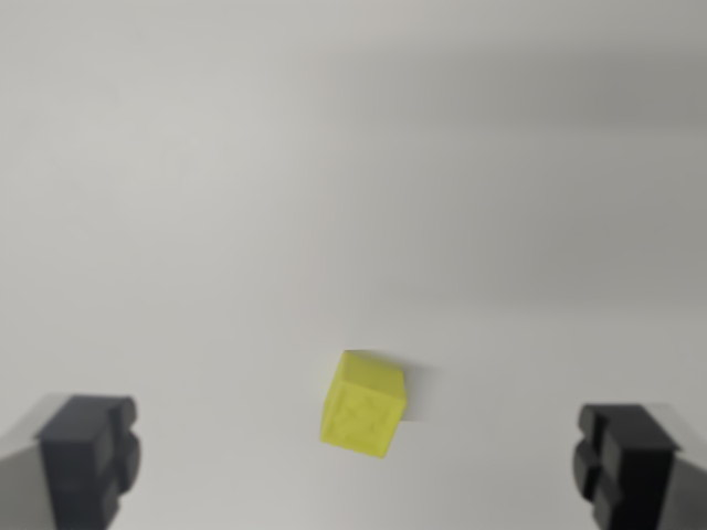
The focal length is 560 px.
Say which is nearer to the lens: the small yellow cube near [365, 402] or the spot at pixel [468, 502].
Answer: the small yellow cube near [365, 402]
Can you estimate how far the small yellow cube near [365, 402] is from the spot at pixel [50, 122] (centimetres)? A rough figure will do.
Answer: roughly 32 cm
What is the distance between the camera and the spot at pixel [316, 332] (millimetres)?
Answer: roughly 470 mm
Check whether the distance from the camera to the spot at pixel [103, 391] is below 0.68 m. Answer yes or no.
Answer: yes
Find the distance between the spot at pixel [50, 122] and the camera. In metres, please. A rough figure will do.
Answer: roughly 0.42 m
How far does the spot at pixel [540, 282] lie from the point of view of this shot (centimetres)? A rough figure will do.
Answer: roughly 46 cm
